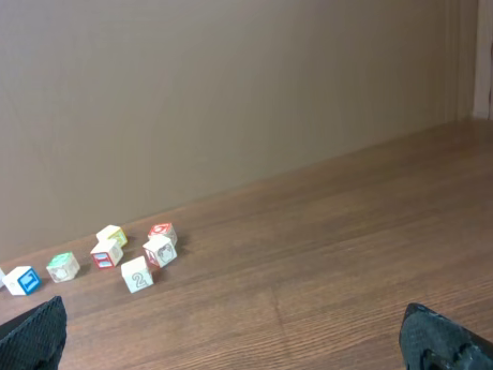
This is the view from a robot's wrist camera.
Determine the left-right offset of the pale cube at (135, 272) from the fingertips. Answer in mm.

124 mm left.

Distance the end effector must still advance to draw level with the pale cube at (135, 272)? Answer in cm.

27.8 cm.

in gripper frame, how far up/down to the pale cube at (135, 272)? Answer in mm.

199 mm down.

